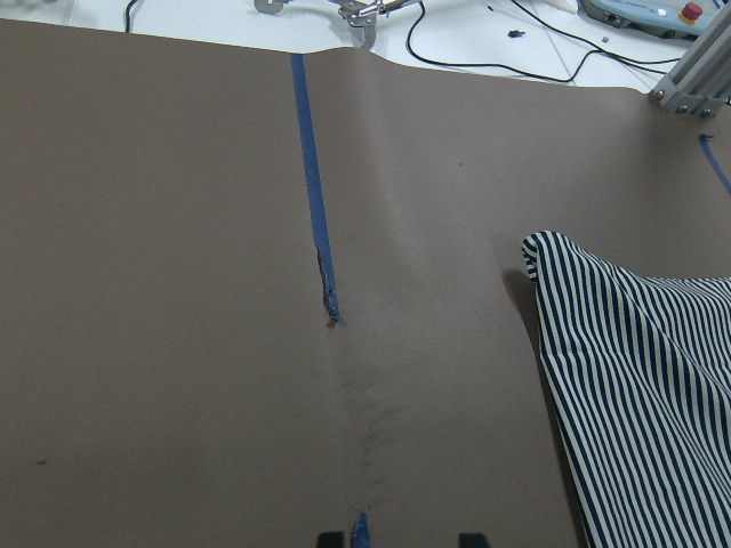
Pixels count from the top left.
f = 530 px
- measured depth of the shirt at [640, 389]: 34 cm
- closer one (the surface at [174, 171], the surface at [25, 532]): the surface at [25, 532]
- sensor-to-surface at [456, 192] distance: 40 cm
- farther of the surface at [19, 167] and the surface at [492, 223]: the surface at [492, 223]
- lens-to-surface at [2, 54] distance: 37 cm
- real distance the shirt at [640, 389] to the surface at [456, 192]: 18 cm
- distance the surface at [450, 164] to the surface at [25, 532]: 35 cm
